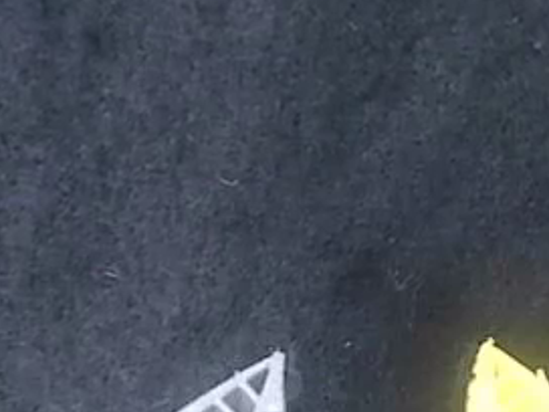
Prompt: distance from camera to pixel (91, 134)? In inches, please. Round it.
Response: approx. 6 in

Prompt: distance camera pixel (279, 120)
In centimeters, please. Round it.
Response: approx. 16 cm

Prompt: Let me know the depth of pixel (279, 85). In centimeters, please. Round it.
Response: approx. 16 cm

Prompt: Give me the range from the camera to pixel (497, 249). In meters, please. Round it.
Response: approx. 0.15 m

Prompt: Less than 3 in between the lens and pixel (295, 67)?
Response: no

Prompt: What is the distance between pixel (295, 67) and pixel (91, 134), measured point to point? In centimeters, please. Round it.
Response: approx. 4 cm

